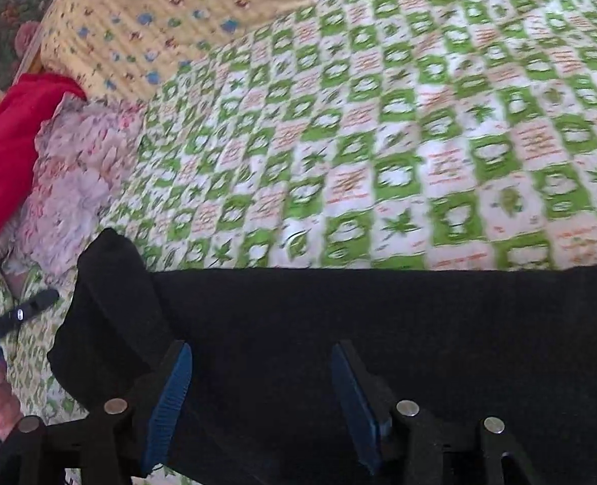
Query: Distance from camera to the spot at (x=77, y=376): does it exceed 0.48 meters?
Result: nope
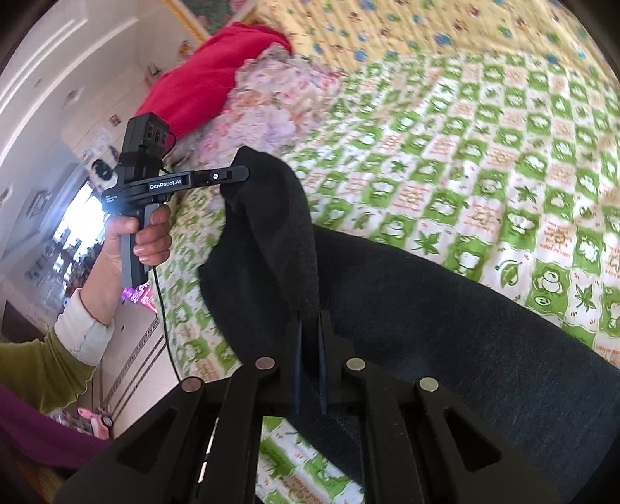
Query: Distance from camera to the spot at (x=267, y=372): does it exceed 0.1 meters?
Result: nope
